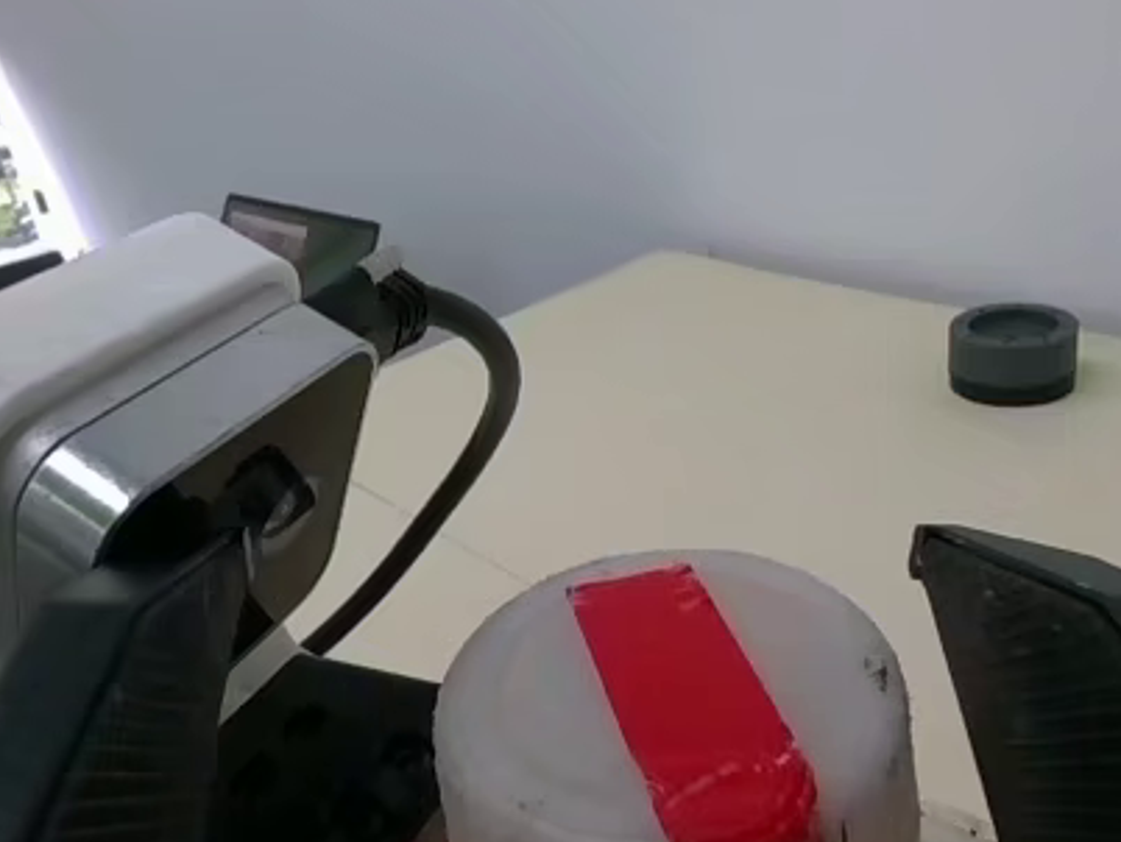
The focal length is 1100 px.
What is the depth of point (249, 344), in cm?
11.1
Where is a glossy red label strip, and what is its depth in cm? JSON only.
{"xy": [729, 779], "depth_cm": 7.1}
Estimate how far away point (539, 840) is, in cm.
7.1
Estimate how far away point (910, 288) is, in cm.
70.0
